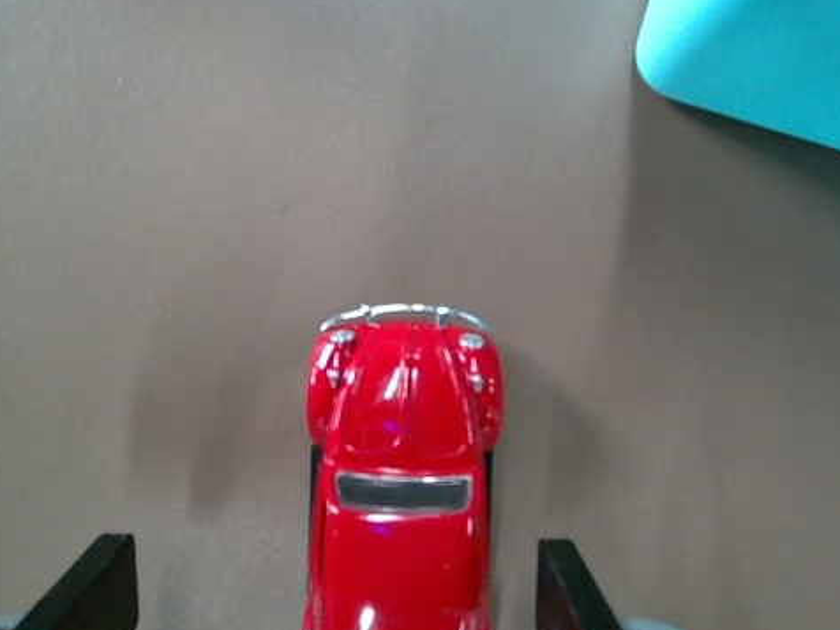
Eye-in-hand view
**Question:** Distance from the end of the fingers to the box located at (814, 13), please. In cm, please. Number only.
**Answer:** 14.8

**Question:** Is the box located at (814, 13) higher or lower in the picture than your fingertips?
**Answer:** higher

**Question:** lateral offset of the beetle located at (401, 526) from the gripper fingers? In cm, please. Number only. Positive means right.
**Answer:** +1.4

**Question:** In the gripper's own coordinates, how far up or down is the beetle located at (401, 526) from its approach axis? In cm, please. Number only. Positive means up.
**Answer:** +1.4

